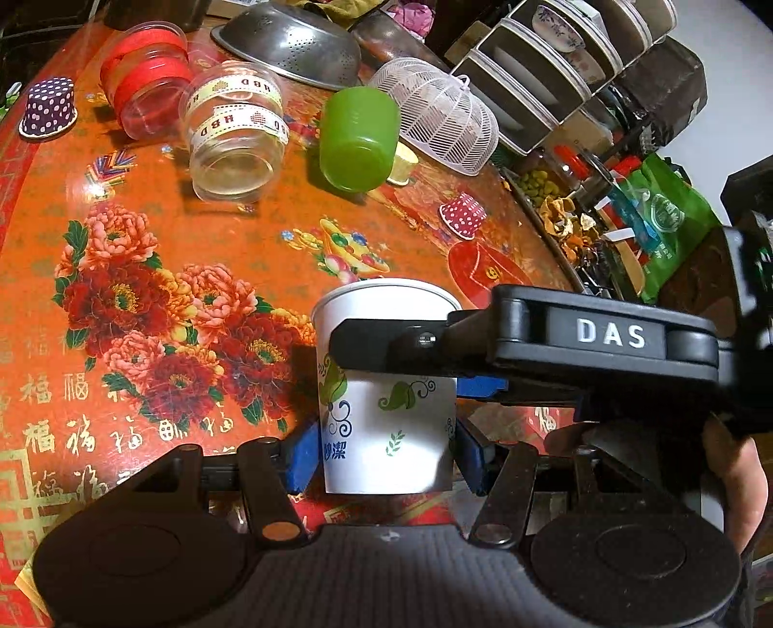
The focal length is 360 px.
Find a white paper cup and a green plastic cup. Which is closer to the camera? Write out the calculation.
White paper cup: at (387, 428), depth ≈ 12.4 cm
Green plastic cup: at (361, 119), depth ≈ 23.9 cm
Comparison: 12.4 < 23.9
Closer to the camera: white paper cup
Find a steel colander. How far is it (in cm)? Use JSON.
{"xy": [291, 40], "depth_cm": 32.8}
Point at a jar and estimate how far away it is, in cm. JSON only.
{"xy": [235, 129], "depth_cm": 15.4}
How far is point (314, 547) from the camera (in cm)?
5.4
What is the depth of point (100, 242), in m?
0.139
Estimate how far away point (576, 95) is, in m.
0.498
